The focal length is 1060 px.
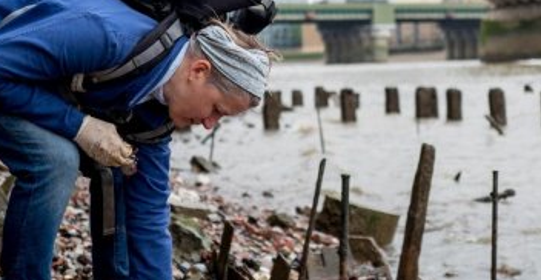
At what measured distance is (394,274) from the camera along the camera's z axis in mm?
6674

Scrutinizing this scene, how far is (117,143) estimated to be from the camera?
127 inches

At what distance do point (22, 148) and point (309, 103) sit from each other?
96.5ft

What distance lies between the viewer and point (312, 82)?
173 ft

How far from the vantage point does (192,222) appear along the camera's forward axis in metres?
6.42

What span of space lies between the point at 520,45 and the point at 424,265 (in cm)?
6203

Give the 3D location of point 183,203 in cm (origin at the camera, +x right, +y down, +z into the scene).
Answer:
(-63, 46, 774)

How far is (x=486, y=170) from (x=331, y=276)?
27.8 ft

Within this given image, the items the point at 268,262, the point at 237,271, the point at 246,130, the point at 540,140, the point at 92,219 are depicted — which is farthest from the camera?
the point at 246,130

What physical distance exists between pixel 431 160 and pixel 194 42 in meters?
3.25

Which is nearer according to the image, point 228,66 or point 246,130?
point 228,66

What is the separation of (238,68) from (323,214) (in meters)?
5.09

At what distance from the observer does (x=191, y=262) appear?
18.8ft

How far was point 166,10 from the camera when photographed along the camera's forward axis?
10.5 feet

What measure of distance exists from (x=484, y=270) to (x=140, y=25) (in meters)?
4.63

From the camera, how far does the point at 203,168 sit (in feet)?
44.9

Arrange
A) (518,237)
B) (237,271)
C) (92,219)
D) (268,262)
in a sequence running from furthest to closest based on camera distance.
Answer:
(518,237)
(268,262)
(237,271)
(92,219)

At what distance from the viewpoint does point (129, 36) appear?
3.10m

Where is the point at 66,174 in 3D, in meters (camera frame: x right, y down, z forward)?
(-0.61, 0.10, 3.23)

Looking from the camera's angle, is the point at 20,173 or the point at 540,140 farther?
the point at 540,140

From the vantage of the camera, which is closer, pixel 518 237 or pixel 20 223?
pixel 20 223

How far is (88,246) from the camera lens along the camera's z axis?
6.10 m

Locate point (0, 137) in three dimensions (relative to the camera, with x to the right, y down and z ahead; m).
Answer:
(-0.80, -0.01, 3.21)
